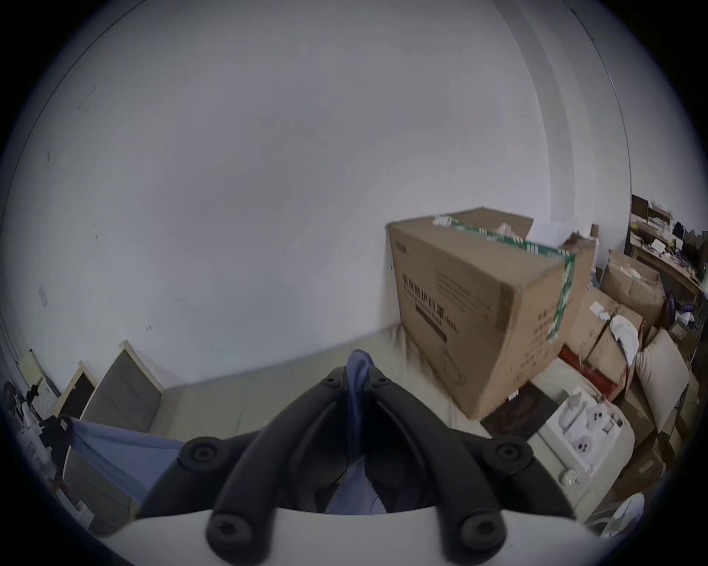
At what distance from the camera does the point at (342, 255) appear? 83.2 centimeters
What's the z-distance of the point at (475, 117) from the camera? 66.2 centimeters
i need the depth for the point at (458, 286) 47.4 centimeters
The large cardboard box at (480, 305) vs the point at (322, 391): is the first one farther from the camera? yes
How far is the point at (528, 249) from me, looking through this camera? 39.7 centimeters
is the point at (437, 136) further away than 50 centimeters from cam yes
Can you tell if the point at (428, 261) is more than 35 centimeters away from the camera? yes
